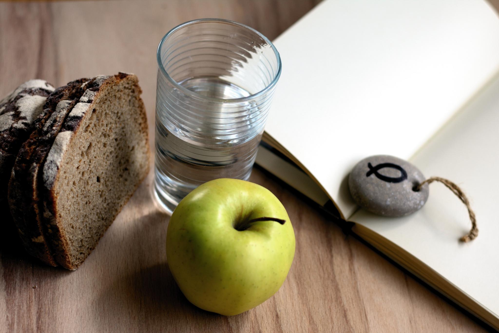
What distance is the gray stone from the camera at? I need it in cm. Answer in a sentence. Answer: The gray stone lies at roughly 43.7 centimeters from the camera.
Tell me if the knotted string is farther away than the green apple. (Y/N) Answer: Y
how far the gray stone near (387, 185) from the green apple near (230, 246)
I need it in cm. Answer in a sentence. Answer: The distance from the gray stone near (387, 185) to the green apple near (230, 246) is 13.2 centimeters.
quick check: pixel (292, 201) or the slice of bread near (94, 165) closer to cam? Answer in a sentence. Answer: In this photo, of pixel (292, 201) and the slice of bread near (94, 165), the one closer to the camera is the slice of bread near (94, 165).
Length of the straight line joining the knotted string near (462, 199) and the slice of bread near (94, 165)? I need it in cm. Answer in a sentence. Answer: The direct distance between the knotted string near (462, 199) and the slice of bread near (94, 165) works out to 23.1 centimeters.
